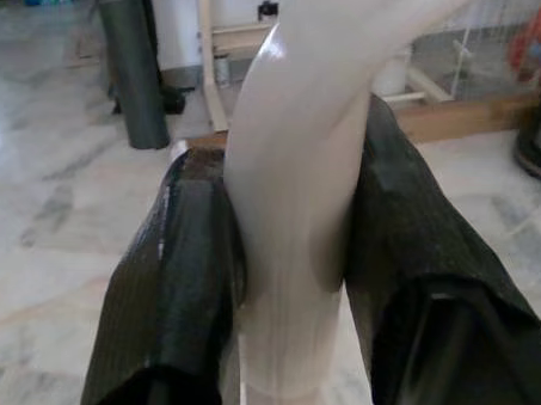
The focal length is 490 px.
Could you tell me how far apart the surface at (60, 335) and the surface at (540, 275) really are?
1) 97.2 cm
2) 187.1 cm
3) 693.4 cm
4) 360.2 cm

1)

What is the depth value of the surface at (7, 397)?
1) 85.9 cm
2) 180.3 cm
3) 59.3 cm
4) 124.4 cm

1)

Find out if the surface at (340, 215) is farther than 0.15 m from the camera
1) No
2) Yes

1)

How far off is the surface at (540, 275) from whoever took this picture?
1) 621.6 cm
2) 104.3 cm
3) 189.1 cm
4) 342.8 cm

2)

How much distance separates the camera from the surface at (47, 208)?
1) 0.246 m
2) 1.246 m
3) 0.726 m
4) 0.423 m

2)

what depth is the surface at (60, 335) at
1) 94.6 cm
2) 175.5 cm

1)

